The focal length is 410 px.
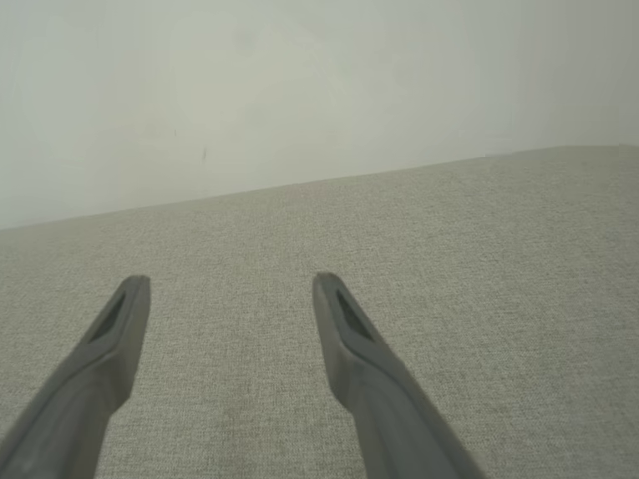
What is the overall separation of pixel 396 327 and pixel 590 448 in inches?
3.80

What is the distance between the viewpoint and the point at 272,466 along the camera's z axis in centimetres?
17.2

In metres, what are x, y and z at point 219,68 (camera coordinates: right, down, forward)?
(-0.130, -0.223, 0.538)

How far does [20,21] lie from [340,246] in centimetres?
52.6

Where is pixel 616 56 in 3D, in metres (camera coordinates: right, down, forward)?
(0.355, -0.220, 0.566)

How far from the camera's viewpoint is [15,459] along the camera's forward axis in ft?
0.174

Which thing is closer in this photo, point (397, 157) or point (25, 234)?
point (25, 234)

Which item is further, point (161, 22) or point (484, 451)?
point (161, 22)

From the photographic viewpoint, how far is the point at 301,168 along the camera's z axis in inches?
23.85

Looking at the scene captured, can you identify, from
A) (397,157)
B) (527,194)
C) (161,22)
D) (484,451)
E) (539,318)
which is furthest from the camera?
(397,157)

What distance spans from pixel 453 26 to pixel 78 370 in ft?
1.903

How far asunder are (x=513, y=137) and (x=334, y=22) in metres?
0.281

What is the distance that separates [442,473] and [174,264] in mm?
280

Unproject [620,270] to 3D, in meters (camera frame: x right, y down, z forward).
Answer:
(0.173, 0.019, 0.265)

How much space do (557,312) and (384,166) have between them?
1.313 feet

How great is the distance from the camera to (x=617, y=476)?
0.166 metres

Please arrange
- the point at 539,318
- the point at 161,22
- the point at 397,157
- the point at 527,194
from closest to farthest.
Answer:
the point at 539,318, the point at 527,194, the point at 161,22, the point at 397,157

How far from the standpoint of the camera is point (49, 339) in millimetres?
244

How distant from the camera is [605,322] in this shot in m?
0.231

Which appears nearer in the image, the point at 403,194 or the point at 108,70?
the point at 403,194

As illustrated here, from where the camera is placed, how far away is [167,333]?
0.241 meters

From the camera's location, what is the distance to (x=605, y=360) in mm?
210

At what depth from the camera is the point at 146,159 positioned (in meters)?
0.583
